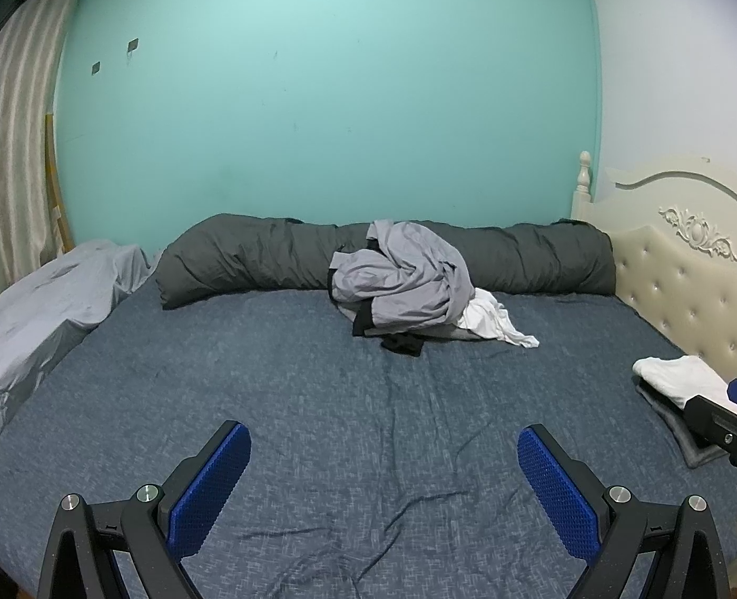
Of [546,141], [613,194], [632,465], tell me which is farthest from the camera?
[546,141]

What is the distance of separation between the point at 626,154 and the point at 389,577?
4.918 feet

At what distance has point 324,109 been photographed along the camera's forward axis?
1.091 m

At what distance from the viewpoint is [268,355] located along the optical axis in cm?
73.4

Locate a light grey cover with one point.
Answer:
(40,311)

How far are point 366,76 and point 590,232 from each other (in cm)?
102.1

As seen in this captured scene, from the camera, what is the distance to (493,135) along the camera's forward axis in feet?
3.696

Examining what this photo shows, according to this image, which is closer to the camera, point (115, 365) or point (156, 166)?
point (115, 365)

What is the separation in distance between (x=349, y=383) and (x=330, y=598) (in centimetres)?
43.1

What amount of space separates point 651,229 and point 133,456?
1.506 meters

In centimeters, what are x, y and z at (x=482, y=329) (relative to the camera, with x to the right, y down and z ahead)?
(29.9, 7.6, 81.0)

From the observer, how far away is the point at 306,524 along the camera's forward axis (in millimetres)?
370

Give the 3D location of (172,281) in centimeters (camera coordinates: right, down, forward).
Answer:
(-61.6, -6.8, 88.6)

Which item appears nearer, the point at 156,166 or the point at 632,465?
the point at 632,465

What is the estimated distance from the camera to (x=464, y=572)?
29.3 centimetres

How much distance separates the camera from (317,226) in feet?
3.762

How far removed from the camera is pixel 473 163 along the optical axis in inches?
46.67

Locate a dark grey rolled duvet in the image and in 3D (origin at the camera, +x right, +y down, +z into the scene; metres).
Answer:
(256, 262), at (-0.349, -0.119, 0.971)

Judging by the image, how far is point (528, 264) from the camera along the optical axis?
39.49 inches

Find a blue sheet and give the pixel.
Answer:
[329, 416]
